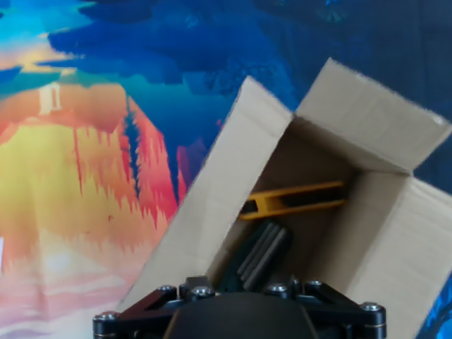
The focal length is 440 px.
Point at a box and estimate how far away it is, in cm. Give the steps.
Position in the image: (379, 246)
Edge pixels: (201, 170), (434, 299)
Apparent span = sqrt((434 - 201)^2 + (299 - 170)^2) = 266 px
True span: about 19.8 cm
Depth = focal length * true span / apparent span = 440 * 19.8 / 266 = 32.8 cm
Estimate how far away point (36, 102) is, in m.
0.464
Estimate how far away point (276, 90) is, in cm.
48.3
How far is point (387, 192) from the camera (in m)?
0.376
